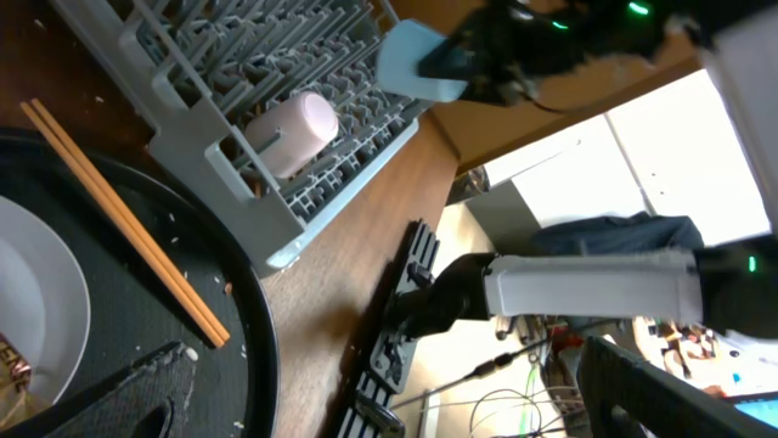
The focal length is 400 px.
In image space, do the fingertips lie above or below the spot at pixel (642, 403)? The fingertips appear above the spot at pixel (642, 403) in the image.
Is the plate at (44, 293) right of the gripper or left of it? Left, judging by the image.
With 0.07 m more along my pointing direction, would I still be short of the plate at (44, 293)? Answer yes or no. yes
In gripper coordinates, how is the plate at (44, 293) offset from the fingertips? Shift 0.243 m left, 0.096 m down and 0.152 m forward.
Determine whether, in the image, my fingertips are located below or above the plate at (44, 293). The fingertips appear below the plate at (44, 293) in the image.
